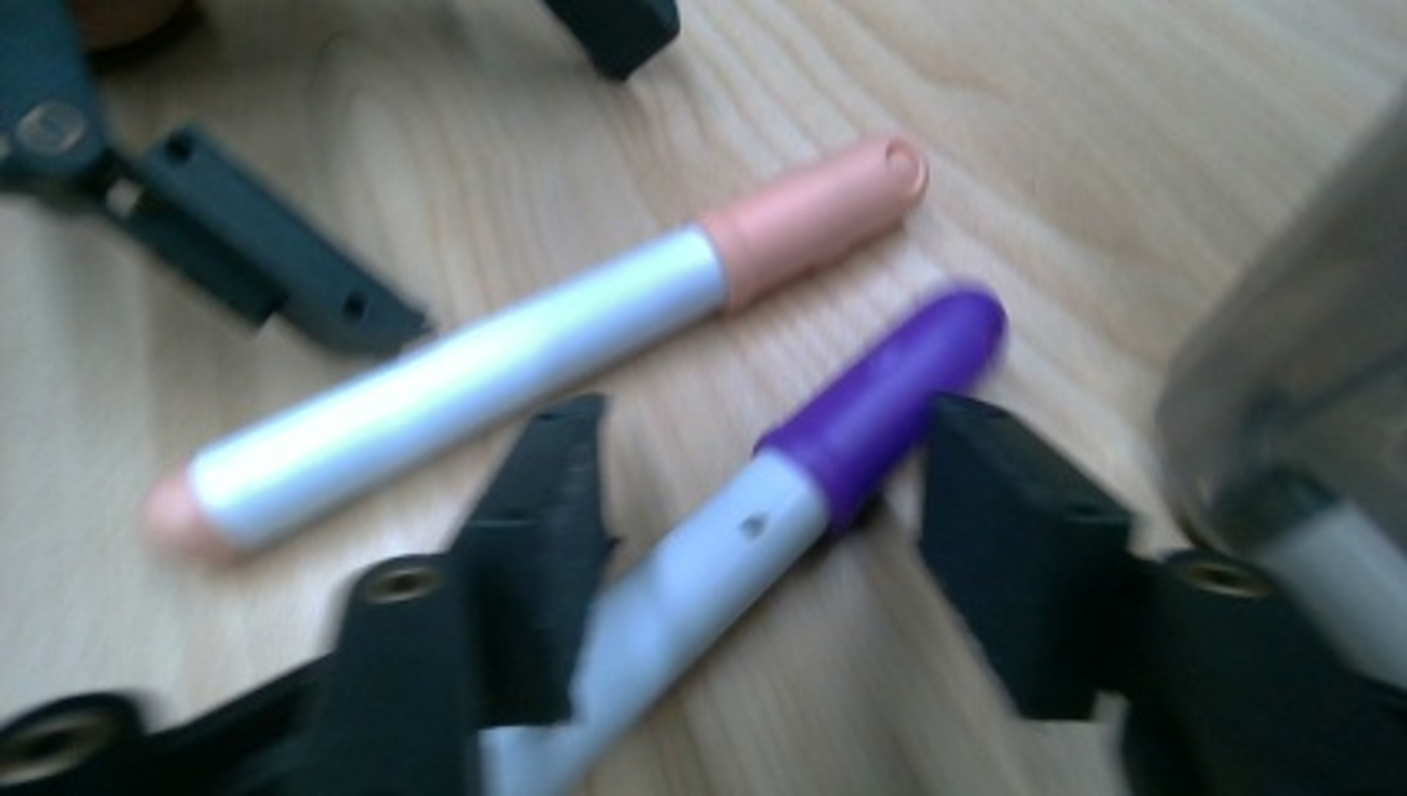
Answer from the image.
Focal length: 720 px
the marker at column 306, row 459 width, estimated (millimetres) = 14
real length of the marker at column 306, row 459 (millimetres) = 132
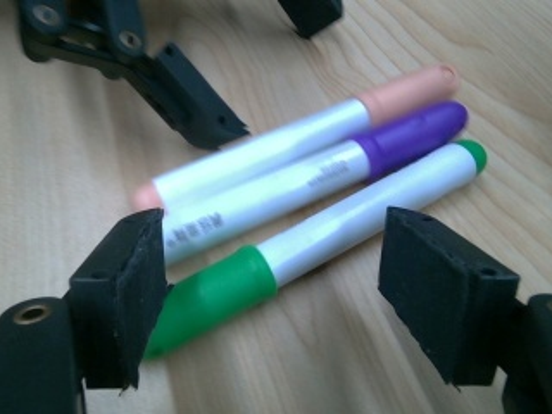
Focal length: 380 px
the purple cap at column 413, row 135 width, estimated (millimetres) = 15
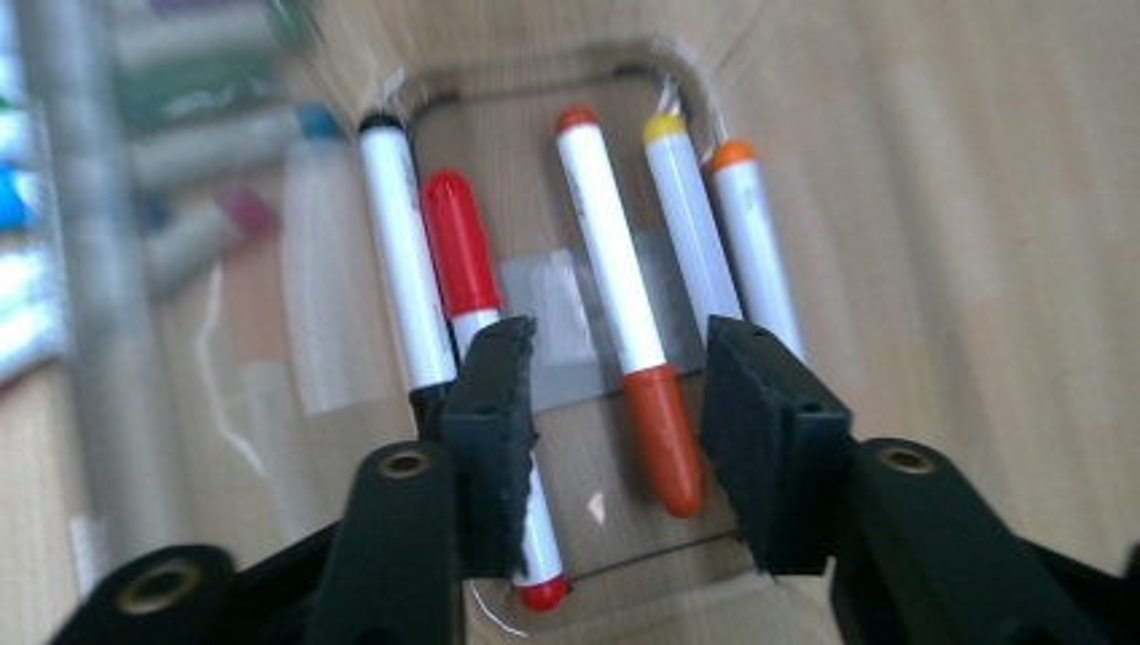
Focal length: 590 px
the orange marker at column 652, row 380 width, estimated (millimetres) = 14
